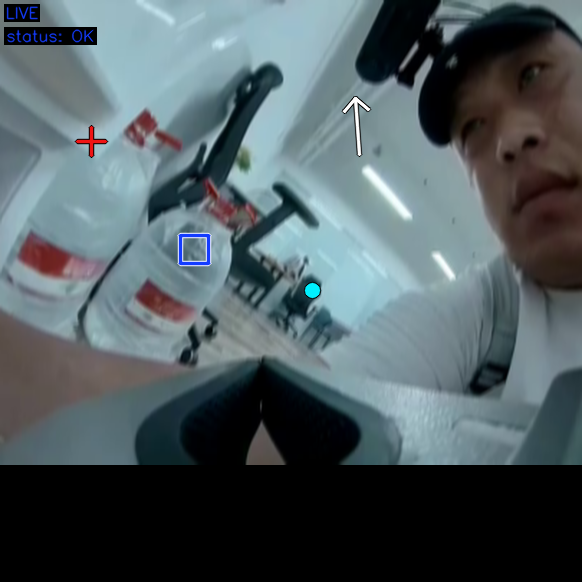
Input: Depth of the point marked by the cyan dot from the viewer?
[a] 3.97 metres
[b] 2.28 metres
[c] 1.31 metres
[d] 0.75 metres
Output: [a] 3.97 metres
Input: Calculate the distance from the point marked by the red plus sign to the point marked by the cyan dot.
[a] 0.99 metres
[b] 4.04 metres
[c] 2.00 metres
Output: [b] 4.04 metres
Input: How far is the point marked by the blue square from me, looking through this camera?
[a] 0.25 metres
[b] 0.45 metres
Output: [b] 0.45 metres
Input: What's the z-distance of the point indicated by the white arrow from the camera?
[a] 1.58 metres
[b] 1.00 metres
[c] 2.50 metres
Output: [c] 2.50 metres
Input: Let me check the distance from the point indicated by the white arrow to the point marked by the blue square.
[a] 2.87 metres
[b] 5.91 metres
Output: [a] 2.87 metres
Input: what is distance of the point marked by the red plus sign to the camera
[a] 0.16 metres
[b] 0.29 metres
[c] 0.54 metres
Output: [a] 0.16 metres
